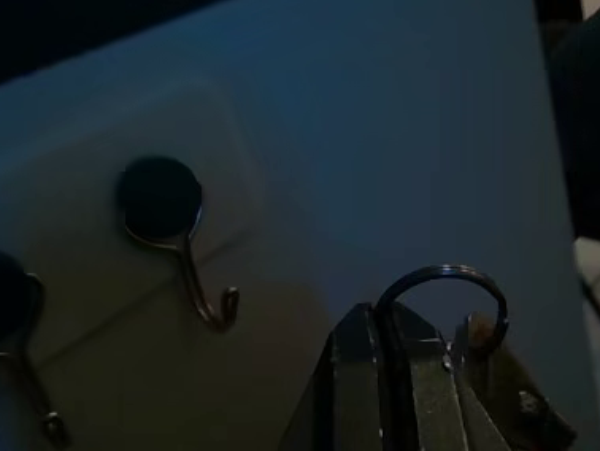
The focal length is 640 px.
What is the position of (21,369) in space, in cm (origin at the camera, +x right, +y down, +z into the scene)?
(-5.2, 2.7, 11.9)

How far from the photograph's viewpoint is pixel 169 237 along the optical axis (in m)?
0.14

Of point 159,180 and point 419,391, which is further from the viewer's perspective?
point 159,180

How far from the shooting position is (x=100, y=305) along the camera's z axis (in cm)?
13.1

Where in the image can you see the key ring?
(443, 292)

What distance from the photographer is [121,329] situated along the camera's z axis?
0.13 metres

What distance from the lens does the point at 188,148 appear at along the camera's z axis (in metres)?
0.15

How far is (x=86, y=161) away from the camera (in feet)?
0.43

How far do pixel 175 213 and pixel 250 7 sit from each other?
0.191ft

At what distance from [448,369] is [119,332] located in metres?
0.07

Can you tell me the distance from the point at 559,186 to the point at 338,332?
8.38 inches

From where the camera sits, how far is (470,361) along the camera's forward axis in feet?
0.36

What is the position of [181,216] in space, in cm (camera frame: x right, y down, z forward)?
(-2.5, -0.2, 13.8)

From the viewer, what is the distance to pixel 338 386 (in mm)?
85

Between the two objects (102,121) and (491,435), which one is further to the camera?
(102,121)

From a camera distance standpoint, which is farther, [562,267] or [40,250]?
[562,267]

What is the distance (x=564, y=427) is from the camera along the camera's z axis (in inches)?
4.26
